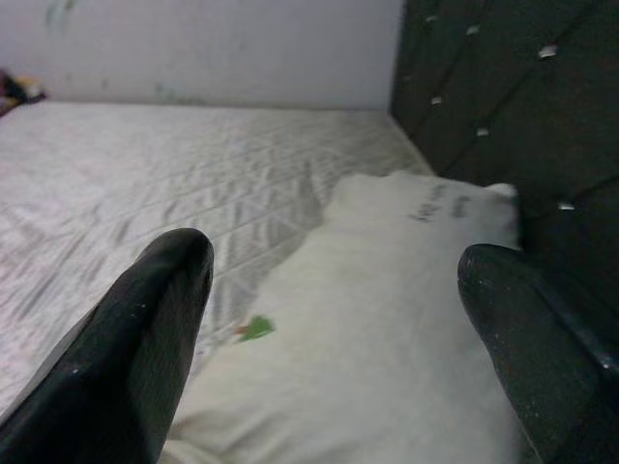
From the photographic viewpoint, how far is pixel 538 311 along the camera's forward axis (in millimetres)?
71

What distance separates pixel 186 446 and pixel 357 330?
214 mm

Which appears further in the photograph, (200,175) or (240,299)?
(200,175)

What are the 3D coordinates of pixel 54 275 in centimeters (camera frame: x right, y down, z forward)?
(-43.2, 7.2, 66.1)

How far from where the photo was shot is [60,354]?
0.196 ft

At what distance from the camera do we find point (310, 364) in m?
0.384

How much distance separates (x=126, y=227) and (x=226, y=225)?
0.646ft

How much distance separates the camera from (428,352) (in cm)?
37.8

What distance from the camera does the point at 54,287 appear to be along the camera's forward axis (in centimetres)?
63.9

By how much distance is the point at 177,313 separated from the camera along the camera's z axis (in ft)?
0.257

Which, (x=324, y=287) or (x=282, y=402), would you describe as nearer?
(x=282, y=402)

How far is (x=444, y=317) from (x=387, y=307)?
59mm

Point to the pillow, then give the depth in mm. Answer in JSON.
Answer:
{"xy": [388, 328], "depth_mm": 399}

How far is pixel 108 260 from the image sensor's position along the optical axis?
0.701 meters

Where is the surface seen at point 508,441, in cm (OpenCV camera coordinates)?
(16.4, 17.4, 32.9)

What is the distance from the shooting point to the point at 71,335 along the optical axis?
0.063 metres

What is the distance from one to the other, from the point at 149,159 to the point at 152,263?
1.076m

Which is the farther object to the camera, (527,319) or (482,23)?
(482,23)
